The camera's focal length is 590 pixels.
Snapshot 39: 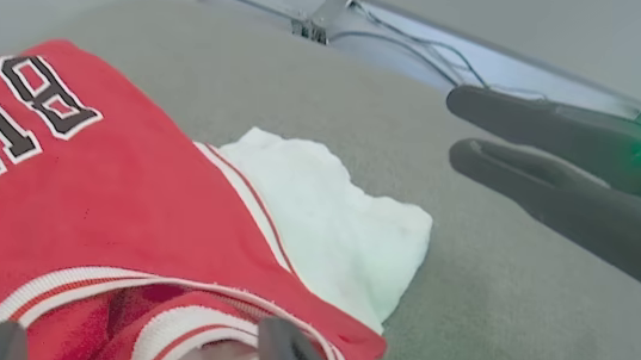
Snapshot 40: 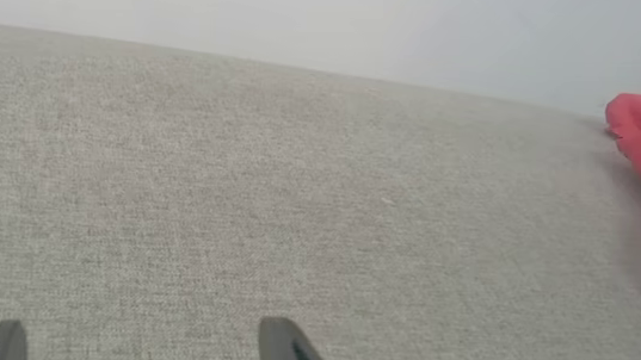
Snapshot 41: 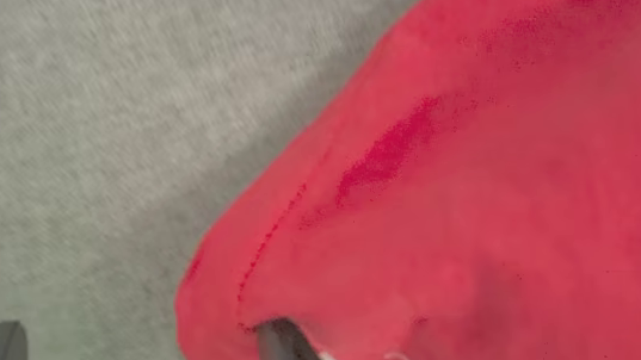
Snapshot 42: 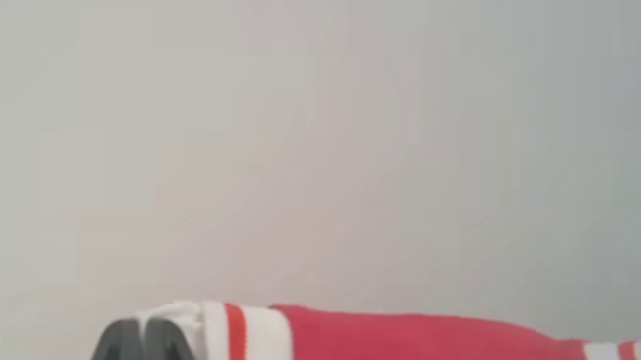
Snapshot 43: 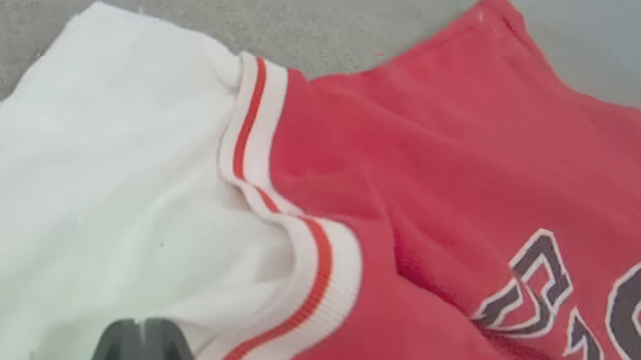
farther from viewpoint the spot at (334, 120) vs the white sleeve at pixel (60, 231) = The spot at (334, 120)
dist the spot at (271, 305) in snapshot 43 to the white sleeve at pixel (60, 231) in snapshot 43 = 5cm
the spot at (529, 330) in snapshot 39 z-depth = 35cm
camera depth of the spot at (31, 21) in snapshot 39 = 57cm
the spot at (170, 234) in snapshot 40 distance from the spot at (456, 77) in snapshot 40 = 50cm
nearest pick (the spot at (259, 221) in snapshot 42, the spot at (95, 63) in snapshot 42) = The spot at (95, 63) in snapshot 42
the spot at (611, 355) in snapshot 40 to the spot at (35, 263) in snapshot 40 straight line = 19cm
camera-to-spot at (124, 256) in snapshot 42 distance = 24cm
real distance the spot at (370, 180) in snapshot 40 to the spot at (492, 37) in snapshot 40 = 41cm
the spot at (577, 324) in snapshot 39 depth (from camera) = 38cm
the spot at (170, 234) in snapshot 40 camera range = 19cm
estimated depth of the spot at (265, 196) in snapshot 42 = 27cm
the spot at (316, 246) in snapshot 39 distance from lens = 29cm
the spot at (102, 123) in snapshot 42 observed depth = 22cm
